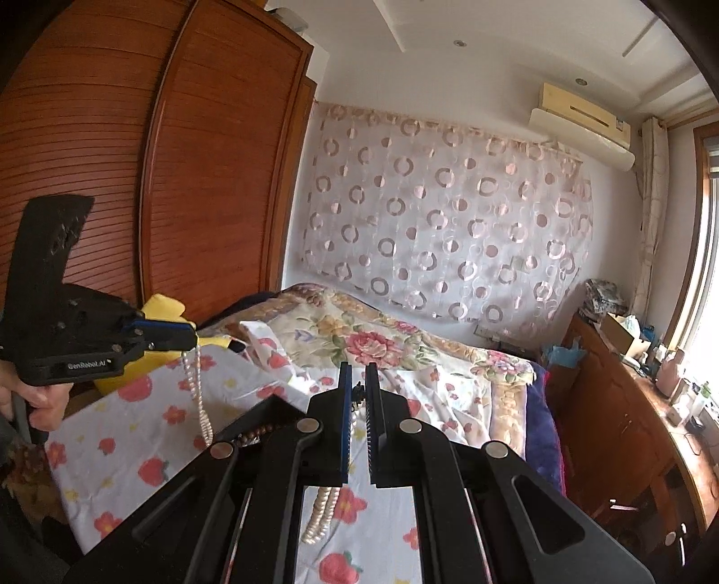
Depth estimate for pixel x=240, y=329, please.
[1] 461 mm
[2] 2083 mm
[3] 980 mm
[3] 980 mm

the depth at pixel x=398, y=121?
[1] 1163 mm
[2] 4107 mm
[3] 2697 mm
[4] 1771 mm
[4] 1771 mm

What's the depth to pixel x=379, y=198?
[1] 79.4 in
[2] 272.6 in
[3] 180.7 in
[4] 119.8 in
[1] 79.4 in

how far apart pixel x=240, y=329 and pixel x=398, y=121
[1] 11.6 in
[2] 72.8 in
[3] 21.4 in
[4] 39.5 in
[2] 72.8 in

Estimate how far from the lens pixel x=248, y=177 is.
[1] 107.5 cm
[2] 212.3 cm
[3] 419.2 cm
[1] 107.5 cm

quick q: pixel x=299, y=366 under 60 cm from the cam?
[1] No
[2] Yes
[1] No

